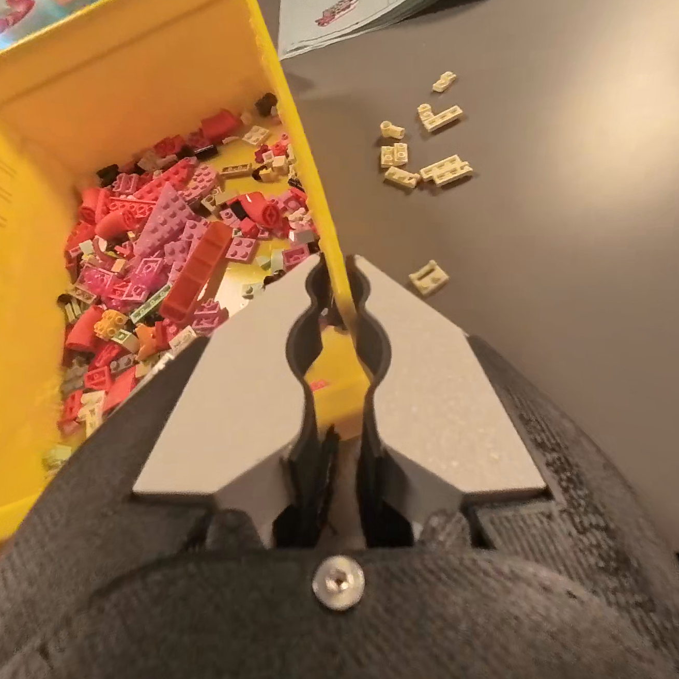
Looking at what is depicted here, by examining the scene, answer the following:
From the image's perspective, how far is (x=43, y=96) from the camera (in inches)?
10.91

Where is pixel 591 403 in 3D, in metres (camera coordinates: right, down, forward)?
(0.108, 0.026, 0.180)

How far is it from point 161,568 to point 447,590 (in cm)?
3.5

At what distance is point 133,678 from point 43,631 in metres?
0.01

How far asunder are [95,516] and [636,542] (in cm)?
7.7

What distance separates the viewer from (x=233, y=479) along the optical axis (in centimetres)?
6.8

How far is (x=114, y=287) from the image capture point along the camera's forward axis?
0.862 ft

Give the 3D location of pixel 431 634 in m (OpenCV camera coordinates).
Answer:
(0.010, 0.032, 0.049)

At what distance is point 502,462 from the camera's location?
0.232 feet

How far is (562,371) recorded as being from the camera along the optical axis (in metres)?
0.19

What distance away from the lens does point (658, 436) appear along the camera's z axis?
0.555 ft

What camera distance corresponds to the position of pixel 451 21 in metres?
0.30

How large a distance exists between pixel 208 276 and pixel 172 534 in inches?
8.19

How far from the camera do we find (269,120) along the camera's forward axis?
30.8 cm

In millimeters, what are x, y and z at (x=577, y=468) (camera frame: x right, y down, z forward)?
(39, 20, 70)

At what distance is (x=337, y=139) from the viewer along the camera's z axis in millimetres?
285
